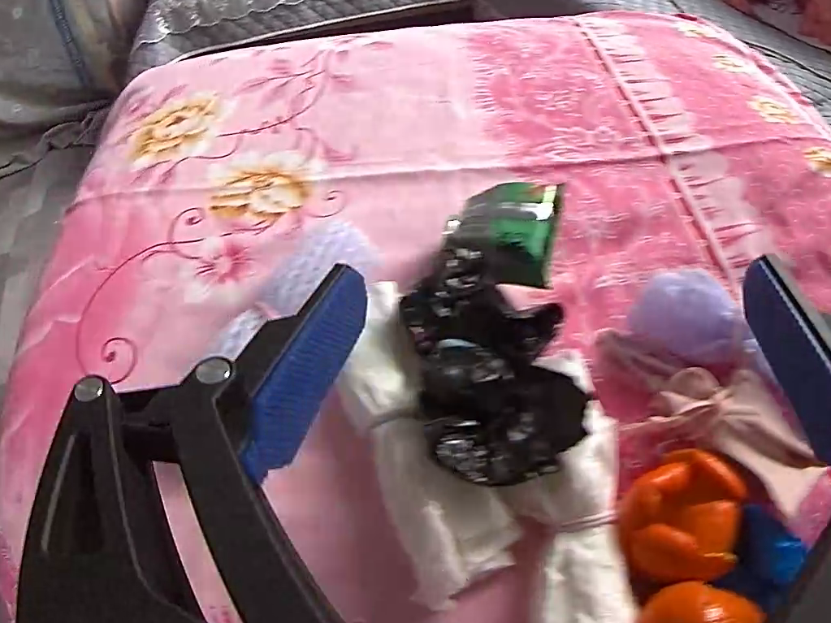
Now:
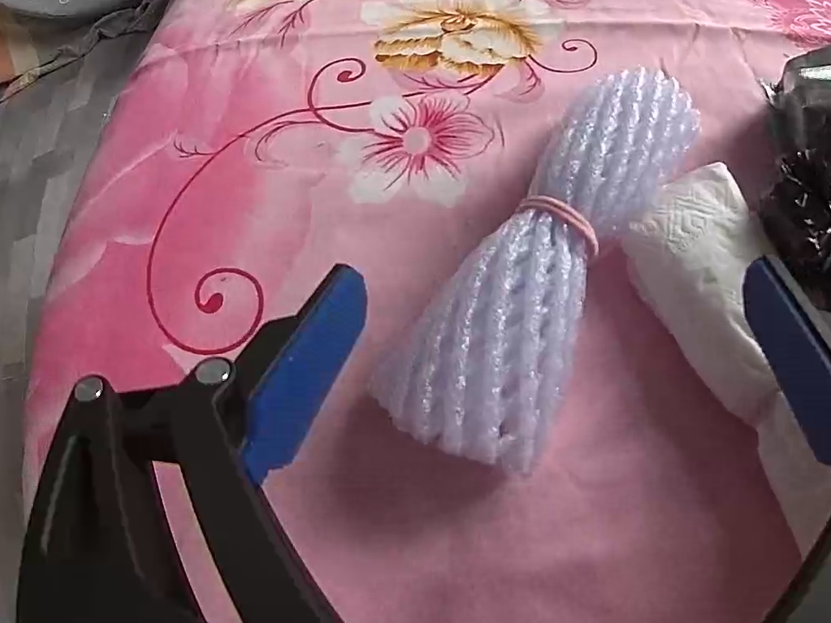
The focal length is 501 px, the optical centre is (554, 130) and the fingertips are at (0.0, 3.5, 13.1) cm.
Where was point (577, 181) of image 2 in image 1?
[276, 293]
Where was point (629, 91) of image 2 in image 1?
[319, 238]
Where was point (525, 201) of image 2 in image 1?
[252, 304]
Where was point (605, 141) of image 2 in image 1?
[295, 270]
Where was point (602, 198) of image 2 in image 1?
[288, 303]
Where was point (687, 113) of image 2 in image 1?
[363, 249]
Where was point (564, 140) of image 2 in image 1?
[282, 269]
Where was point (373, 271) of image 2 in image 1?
[189, 343]
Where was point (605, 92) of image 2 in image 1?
[312, 238]
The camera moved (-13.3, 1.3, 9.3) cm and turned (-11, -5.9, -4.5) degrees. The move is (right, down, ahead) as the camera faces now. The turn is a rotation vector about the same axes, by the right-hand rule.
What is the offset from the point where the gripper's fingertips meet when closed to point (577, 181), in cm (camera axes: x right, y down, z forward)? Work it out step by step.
Match in image 1: (276, 293)
Lens distortion: too large to triangulate
Estimated depth: about 15.4 cm
Right of the camera = (x - centre x) * depth / focal length = (577 - 554) * 15.4 / 501 = 0.7 cm
Down from the camera = (y - centre y) * depth / focal length = (181 - 130) * 15.4 / 501 = 1.6 cm
Offset = (right, down, depth) - fingertips = (0.7, 1.6, 15.4) - (0.0, 3.5, 13.1) = (0.7, -1.9, 2.3) cm
Between the fingers? no
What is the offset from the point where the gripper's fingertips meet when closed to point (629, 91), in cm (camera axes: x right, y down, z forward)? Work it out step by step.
Match in image 1: (319, 238)
Lens distortion: too large to triangulate
Estimated depth: about 18.1 cm
Right of the camera = (x - centre x) * depth / focal length = (629 - 554) * 18.1 / 501 = 2.7 cm
Down from the camera = (y - centre y) * depth / focal length = (91 - 130) * 18.1 / 501 = -1.4 cm
Offset = (right, down, depth) - fingertips = (2.7, -1.4, 18.1) - (0.0, 3.5, 13.1) = (2.7, -4.9, 5.0) cm
Between the fingers? no
